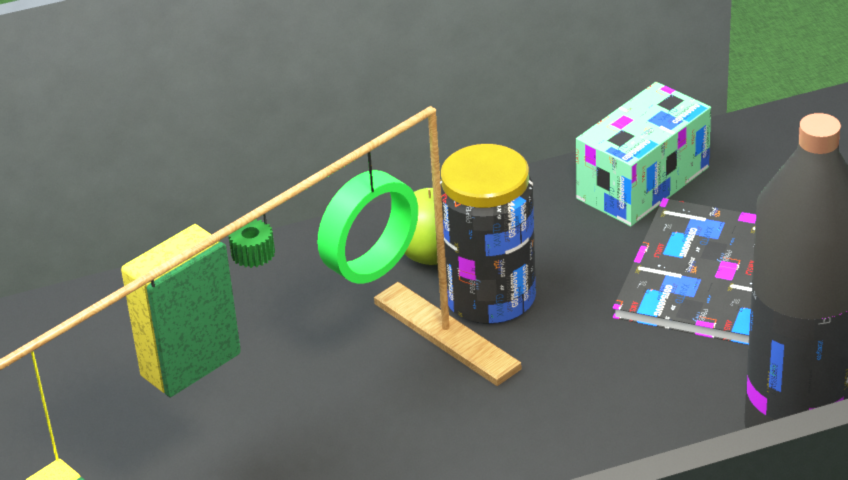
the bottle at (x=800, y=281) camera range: 5.3 ft
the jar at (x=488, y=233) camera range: 6.0 ft
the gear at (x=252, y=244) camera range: 5.3 ft
